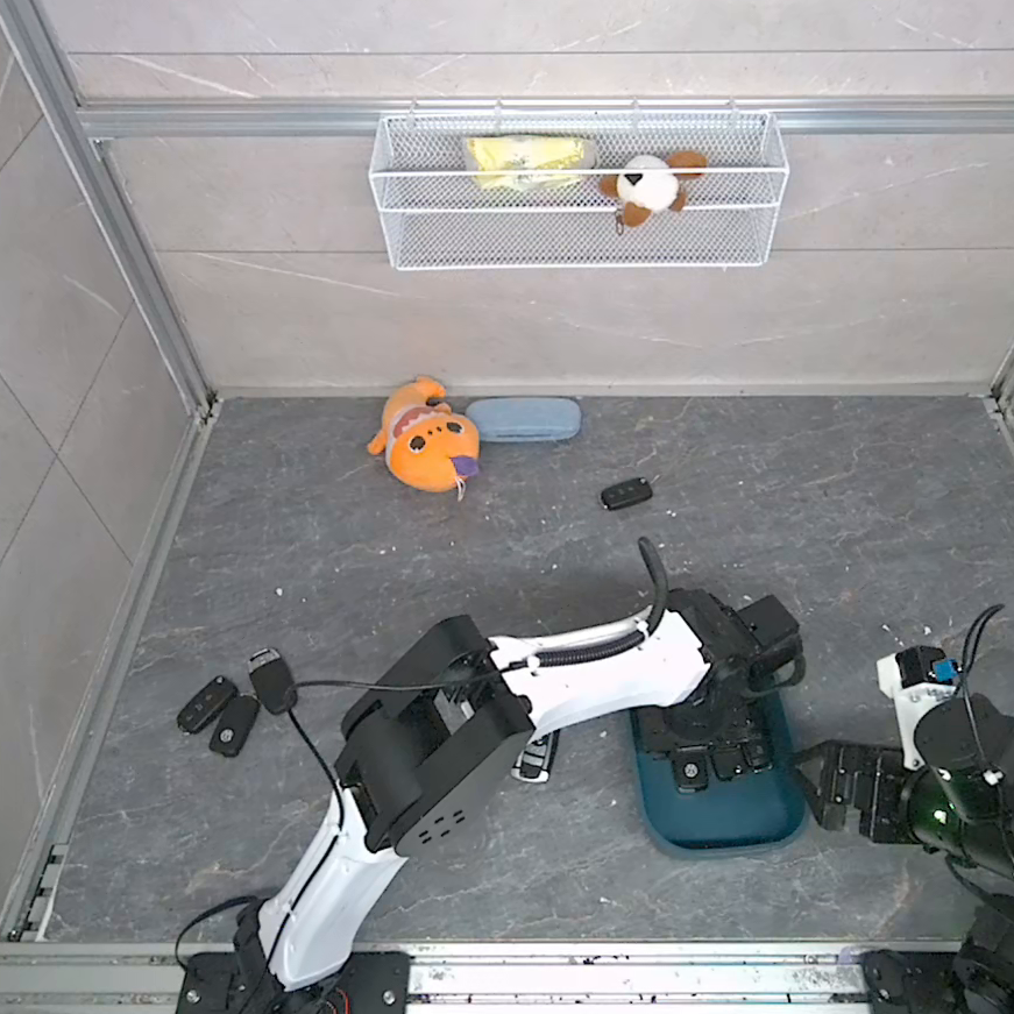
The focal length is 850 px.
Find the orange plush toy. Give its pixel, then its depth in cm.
(430, 446), 106.4 cm
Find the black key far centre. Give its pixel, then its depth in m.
(633, 491), 1.105 m
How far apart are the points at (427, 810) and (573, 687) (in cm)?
11.6
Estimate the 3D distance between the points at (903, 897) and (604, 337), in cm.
75.6
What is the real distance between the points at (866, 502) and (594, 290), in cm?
45.6
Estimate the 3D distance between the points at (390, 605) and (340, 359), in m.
0.402
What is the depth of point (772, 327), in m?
1.186
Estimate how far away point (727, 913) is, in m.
0.800
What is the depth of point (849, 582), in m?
1.036
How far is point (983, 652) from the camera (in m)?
0.975
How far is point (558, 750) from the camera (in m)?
0.893
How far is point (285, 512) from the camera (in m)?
1.102
